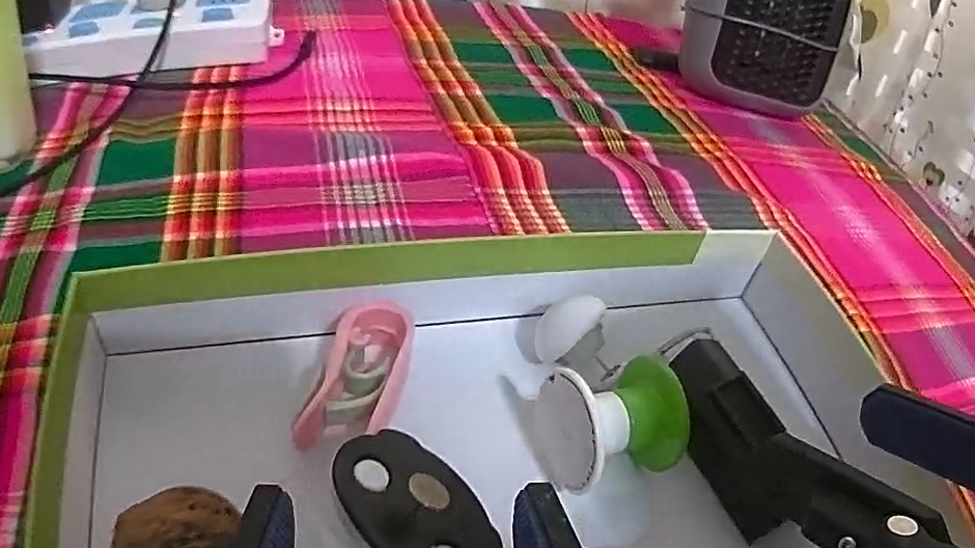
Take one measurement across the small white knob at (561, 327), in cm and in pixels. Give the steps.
Actual size ≈ 2.5 cm
Edges: (534, 352), (596, 297)
Size in pixels = √((596 − 534)² + (352 − 297)²) = 83 px
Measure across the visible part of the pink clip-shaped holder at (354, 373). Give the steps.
Actual size ≈ 2.2 cm
Edges: (323, 367), (398, 399)
Size in pixels = √((398 − 323)² + (399 − 367)²) = 82 px
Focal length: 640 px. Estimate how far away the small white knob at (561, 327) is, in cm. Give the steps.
Depth = focal length × actual size ÷ size in pixels = 640 × 2.5 ÷ 83 = 19.3 cm
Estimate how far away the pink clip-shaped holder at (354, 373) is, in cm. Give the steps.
Depth = focal length × actual size ÷ size in pixels = 640 × 2.2 ÷ 82 = 17.2 cm
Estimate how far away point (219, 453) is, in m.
0.168
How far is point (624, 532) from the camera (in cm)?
16.2
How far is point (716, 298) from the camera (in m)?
0.225
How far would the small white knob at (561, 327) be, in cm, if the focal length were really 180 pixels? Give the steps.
Depth = focal length × actual size ÷ size in pixels = 180 × 2.5 ÷ 83 = 5.4 cm
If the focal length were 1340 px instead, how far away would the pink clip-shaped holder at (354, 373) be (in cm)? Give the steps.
Depth = focal length × actual size ÷ size in pixels = 1340 × 2.2 ÷ 82 = 36.0 cm
